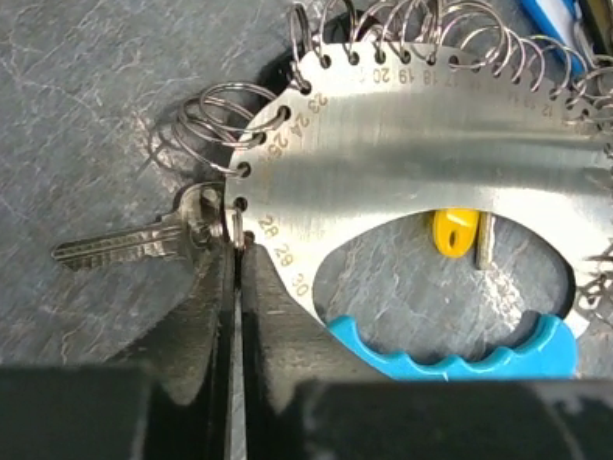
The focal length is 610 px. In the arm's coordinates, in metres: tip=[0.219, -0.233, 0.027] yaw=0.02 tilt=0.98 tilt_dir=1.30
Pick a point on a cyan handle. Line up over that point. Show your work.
Cyan handle: at (549, 355)
Spot straight below the gripper: (213, 253)
Error right in the image ≈ 0.122 m
Error up in the image ≈ -0.039 m
Image right, in the arm's axes = (cos(yaw), sin(yaw)) = (cos(0.02), sin(0.02)) = (1.000, 0.020)
Image up, in the arm's axes = (-sin(yaw), cos(yaw)) = (-0.020, 1.000)
Move = error right · image right + error up · image up = 0.122 · (1.000, 0.020) + (-0.039) · (-0.020, 1.000) = (0.123, -0.037) m
New position = tip + move = (0.219, -0.233) + (0.123, -0.037) = (0.342, -0.270) m
Distance to move = √(0.123² + (-0.037)²) = 0.128 m
Lined up already (within 0.02 m)? 0.128 ≥ 0.02, so no
